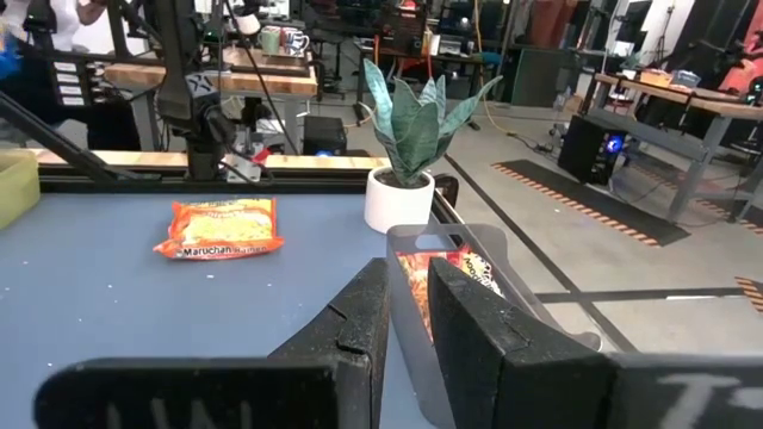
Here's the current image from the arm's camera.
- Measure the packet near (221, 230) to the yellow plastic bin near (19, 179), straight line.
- 0.272 meters
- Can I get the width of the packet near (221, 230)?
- 0.122 meters
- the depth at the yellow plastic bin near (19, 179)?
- 0.485 meters
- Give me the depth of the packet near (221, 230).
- 0.465 meters
